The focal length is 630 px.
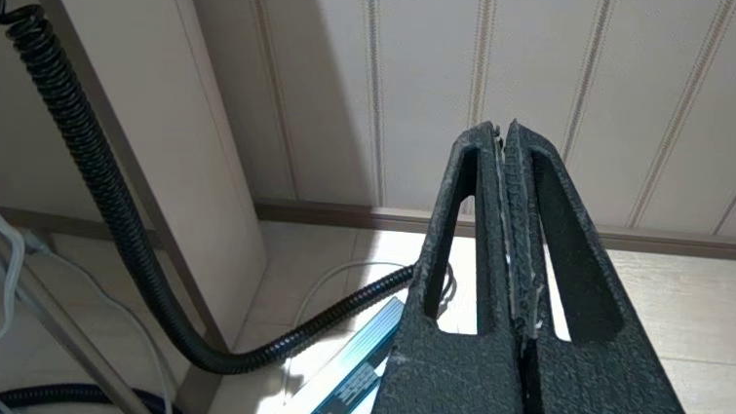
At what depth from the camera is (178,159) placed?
0.647m

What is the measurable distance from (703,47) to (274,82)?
1.662 ft

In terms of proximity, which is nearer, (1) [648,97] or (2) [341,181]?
(1) [648,97]

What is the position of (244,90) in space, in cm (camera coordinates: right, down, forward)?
(-15.8, -15.1, 81.6)

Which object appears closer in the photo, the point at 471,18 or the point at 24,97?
the point at 471,18

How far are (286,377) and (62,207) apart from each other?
45.6 cm

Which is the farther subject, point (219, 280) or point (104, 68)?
point (219, 280)

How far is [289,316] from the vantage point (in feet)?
2.966

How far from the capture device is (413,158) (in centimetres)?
86.7

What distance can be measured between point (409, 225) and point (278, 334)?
249 mm

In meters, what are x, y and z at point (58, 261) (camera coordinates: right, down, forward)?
(-0.456, 0.079, 0.993)

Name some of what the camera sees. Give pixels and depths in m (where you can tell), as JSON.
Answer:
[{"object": "blue power adapter", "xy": [346, 374], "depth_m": 0.791}, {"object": "black coiled cable", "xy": [83, 136]}]

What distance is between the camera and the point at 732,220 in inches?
32.65

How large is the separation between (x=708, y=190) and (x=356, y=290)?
1.674ft

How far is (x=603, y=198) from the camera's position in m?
0.847

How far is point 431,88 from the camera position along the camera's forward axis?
0.755m

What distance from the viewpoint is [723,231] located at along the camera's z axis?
853mm

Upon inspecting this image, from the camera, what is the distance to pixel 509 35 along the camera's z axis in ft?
2.188
